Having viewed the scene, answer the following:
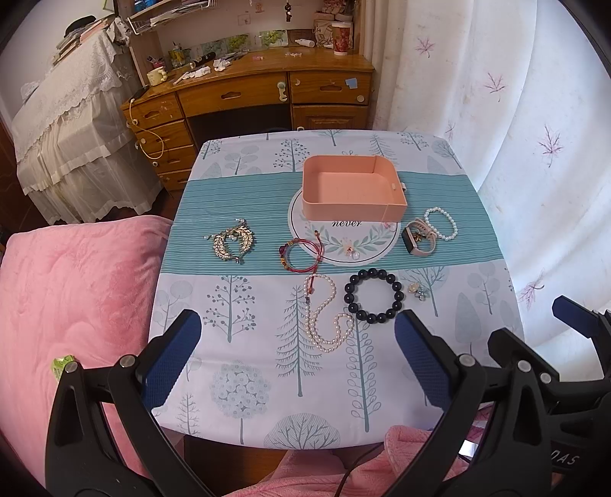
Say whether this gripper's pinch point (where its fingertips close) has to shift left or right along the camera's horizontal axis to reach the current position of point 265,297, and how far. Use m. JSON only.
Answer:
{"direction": "left", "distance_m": 0.050}

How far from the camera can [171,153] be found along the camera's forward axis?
104.9 cm

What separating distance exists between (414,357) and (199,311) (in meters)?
0.329

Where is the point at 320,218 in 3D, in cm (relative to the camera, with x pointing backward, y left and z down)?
(-40.5, -3.8, -3.7)

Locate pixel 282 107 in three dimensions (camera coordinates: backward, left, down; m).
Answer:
(-0.905, 0.075, -0.575)

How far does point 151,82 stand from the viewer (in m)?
0.808

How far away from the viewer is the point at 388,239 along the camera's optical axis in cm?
38.3

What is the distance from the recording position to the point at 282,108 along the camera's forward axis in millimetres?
908

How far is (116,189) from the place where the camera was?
108.3 cm

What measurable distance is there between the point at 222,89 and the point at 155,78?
424 mm

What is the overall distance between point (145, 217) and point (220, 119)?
0.599m

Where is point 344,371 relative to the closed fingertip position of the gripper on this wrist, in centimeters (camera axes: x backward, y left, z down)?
(-14.8, -6.2, 14.2)

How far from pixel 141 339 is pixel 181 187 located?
1.015 metres

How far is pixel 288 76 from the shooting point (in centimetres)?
77.0

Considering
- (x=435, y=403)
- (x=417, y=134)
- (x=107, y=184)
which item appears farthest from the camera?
(x=107, y=184)

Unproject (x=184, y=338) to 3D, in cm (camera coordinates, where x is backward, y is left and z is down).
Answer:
(-9.1, 5.2, 4.4)

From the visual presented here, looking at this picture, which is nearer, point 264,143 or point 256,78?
point 264,143

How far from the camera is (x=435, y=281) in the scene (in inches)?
13.22

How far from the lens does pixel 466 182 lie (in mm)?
449

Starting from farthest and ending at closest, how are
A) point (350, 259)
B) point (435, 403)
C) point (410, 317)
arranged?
point (350, 259) → point (410, 317) → point (435, 403)

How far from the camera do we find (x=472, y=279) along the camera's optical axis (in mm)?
330

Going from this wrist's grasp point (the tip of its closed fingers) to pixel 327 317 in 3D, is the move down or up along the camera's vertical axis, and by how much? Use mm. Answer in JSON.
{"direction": "down", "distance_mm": 76}

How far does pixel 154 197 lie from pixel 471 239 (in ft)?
5.204

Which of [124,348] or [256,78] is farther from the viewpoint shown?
[256,78]

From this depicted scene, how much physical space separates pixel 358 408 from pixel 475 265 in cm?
31.8

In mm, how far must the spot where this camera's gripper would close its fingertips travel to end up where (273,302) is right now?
218
